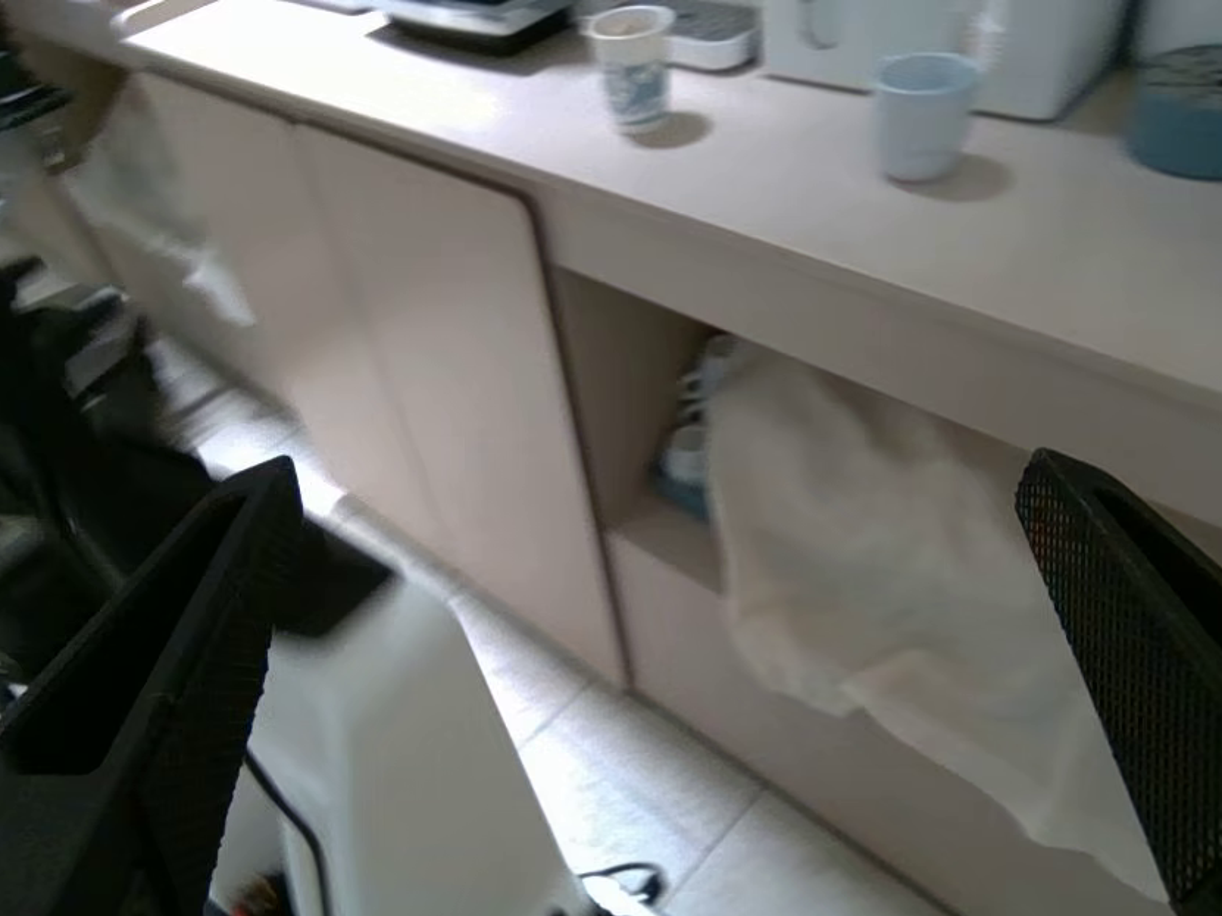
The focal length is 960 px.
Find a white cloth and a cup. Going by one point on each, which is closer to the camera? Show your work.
White cloth: pixel (893, 622), depth ≈ 100.5 cm
Cup: pixel (931, 78), depth ≈ 71.9 cm
Compare the depths: 71.9 < 100.5
Answer: cup
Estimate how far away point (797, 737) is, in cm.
119.4
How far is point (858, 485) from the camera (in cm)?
99.5
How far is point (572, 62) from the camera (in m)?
1.02
